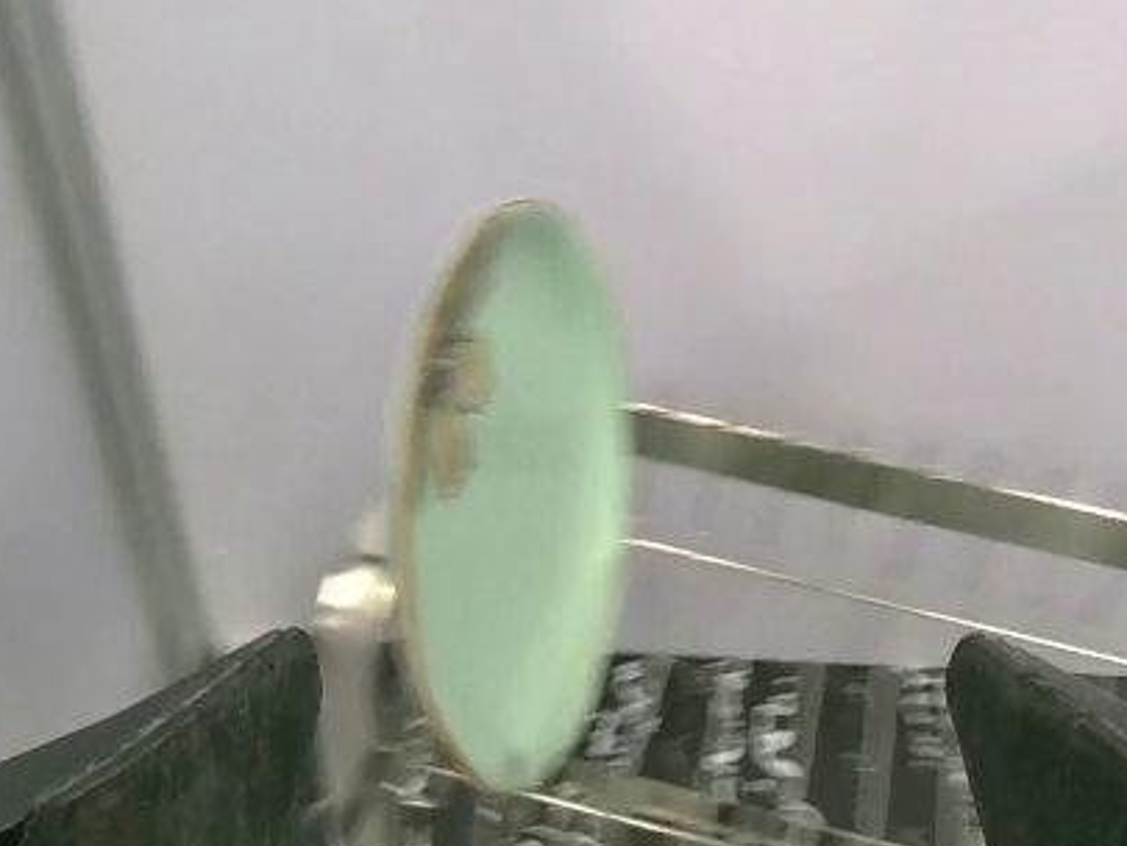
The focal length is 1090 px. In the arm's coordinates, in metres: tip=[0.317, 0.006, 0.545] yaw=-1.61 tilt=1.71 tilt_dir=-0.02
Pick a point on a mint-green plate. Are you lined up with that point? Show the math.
Mint-green plate: at (513, 480)
Where the gripper would land, going straight down: below the picture
Error right in the picture ≈ -0.036 m
Error up in the picture ≈ 0.196 m
Picture right, in the arm's axes = (cos(yaw), sin(yaw)) = (cos(-1.61), sin(-1.61)) = (-0.039, -0.999)
Picture up, in the arm's axes = (-sin(yaw), cos(yaw)) = (0.999, -0.039)
Move = error right × picture right + error up × picture up = -0.036 × (-0.039, -0.999) + 0.196 × (0.999, -0.039) = (0.197, 0.028) m
New position = tip + move = (0.317, 0.006) + (0.197, 0.028) = (0.514, 0.034) m
Distance to move = √(0.197² + 0.028²) = 0.199 m
Lined up (within 0.02 m)? 0.199 ≥ 0.02, so no
